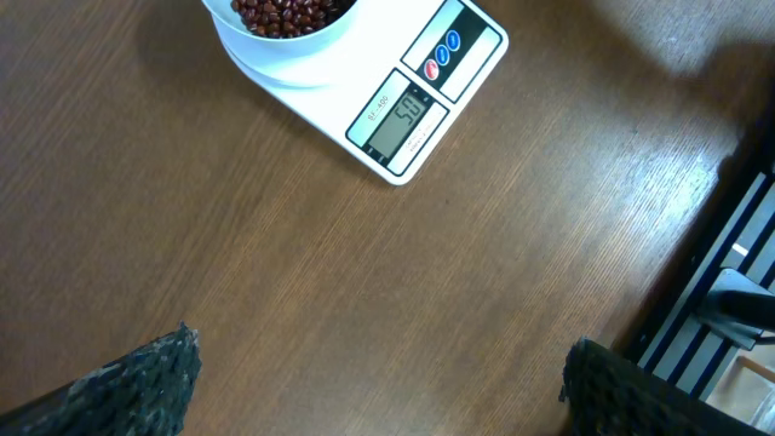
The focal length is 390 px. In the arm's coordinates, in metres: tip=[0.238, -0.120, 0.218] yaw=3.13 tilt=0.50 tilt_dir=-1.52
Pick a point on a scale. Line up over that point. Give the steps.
Scale: at (383, 89)
Going straight down, the gripper lands at: (396, 272)
Gap right in the picture ≈ -0.012 m
Gap up in the picture ≈ 0.145 m
Picture right, in the arm's axes = (cos(yaw), sin(yaw)) = (cos(3.13), sin(3.13)) = (-1.000, 0.012)
Picture up, in the arm's axes = (-sin(yaw), cos(yaw)) = (-0.012, -1.000)
Move = gap right × picture right + gap up × picture up = -0.012 × (-1.000, 0.012) + 0.145 × (-0.012, -1.000) = (0.010, -0.145) m
Target = tip + move = (0.238, -0.120) + (0.010, -0.145) = (0.248, -0.265) m
Length of the move = √(0.010² + (-0.145)²) = 0.145 m
Lined up before the move (within 0.02 m)? 0.145 ≥ 0.02, so no
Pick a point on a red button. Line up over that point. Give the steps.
Red button: at (431, 67)
Going straight down, the gripper lands at: (396, 272)
Gap right in the picture ≈ 0.026 m
Gap up in the picture ≈ 0.163 m
Picture right, in the arm's axes = (cos(yaw), sin(yaw)) = (cos(3.13), sin(3.13)) = (-1.000, 0.012)
Picture up, in the arm's axes = (-sin(yaw), cos(yaw)) = (-0.012, -1.000)
Move = gap right × picture right + gap up × picture up = 0.026 × (-1.000, 0.012) + 0.163 × (-0.012, -1.000) = (-0.028, -0.163) m
Target = tip + move = (0.238, -0.120) + (-0.028, -0.163) = (0.210, -0.283) m
Length of the move = √((-0.028)² + (-0.163)²) = 0.165 m
Lined up before the move (within 0.02 m)? 0.165 ≥ 0.02, so no
